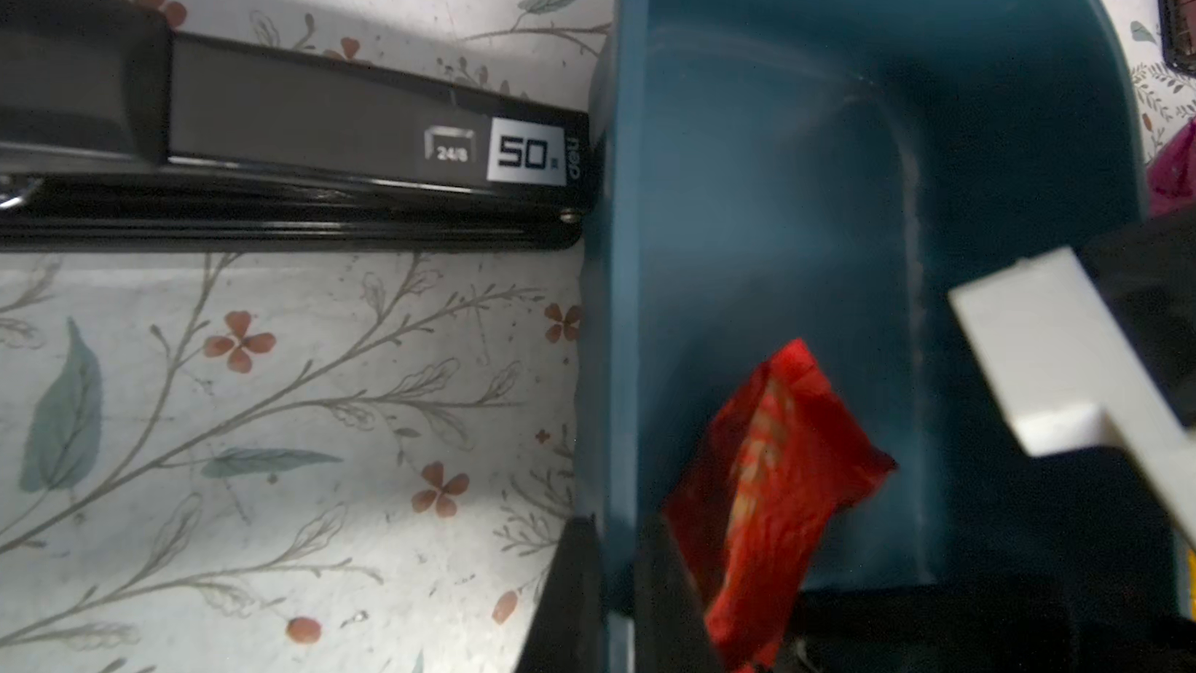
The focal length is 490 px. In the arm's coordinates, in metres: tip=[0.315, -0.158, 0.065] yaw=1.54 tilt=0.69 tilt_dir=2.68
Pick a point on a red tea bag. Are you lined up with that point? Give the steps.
Red tea bag: pixel (787, 462)
Where the gripper would land if lowered straight down: (550, 474)
Gap right in the picture ≈ 0.054 m
Gap up in the picture ≈ 0.007 m
Picture right, in the arm's axes = (cos(yaw), sin(yaw)) = (cos(1.54), sin(1.54)) = (0.031, 1.000)
Picture up, in the arm's axes = (-sin(yaw), cos(yaw)) = (-1.000, 0.031)
Move = gap right * picture right + gap up * picture up = 0.054 * (0.031, 1.000) + 0.007 * (-1.000, 0.031) = (-0.005, 0.054) m
New position = tip + move = (0.315, -0.158) + (-0.005, 0.054) = (0.310, -0.104) m
Length of the move = sqrt((-0.005)^2 + 0.054^2) = 0.054 m
Lined up (within 0.02 m)? 0.054 >= 0.02, so no
